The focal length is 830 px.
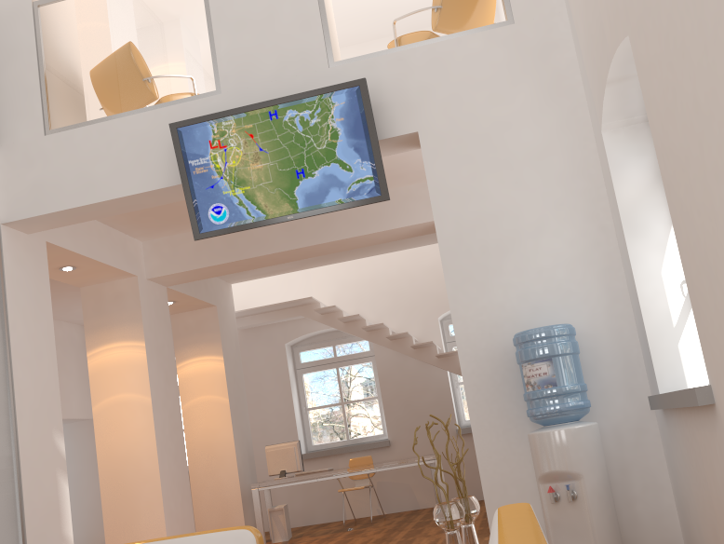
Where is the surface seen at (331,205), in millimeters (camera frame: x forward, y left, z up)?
(5583, 204, 448)

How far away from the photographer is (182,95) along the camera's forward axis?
6.04 meters

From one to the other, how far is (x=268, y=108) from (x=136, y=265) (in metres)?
3.34

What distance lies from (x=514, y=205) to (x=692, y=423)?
76.6 inches

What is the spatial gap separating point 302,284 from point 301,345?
95cm

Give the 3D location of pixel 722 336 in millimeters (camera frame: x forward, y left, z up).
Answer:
(3158, -1380, -248)

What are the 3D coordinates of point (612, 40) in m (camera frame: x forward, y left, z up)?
(4.22, -1.27, 1.17)

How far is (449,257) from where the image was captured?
5442 millimetres

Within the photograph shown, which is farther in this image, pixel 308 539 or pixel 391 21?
pixel 308 539

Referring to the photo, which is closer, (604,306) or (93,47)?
(604,306)

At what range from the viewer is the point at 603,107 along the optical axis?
488 cm

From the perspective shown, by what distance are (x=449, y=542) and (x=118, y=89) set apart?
398 centimetres

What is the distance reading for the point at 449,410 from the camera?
11563 millimetres

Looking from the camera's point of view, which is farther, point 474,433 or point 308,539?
point 308,539

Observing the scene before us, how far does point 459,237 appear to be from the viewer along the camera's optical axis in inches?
215

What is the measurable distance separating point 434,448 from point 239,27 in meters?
3.29

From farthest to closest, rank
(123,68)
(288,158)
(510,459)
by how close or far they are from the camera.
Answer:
1. (123,68)
2. (288,158)
3. (510,459)

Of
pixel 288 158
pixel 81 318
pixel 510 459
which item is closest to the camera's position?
pixel 510 459

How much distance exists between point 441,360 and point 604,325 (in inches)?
234

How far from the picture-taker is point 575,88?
5483 mm

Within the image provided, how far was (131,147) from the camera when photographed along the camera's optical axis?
19.7 ft

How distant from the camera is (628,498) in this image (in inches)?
196

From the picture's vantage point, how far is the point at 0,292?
5.97 meters
